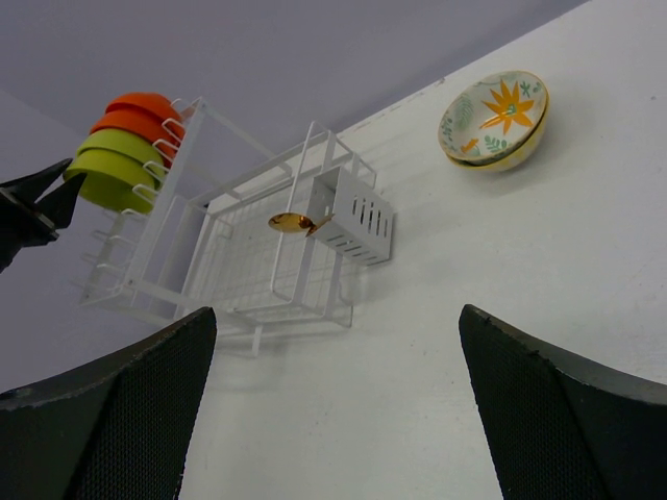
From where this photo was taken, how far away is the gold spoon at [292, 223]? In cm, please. 43 cm
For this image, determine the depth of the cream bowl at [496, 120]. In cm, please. 50 cm
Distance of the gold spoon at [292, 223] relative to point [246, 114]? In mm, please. 441 mm
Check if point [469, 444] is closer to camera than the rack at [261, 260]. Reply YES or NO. YES
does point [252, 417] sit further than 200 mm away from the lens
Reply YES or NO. YES
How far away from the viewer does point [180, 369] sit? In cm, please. 12 cm
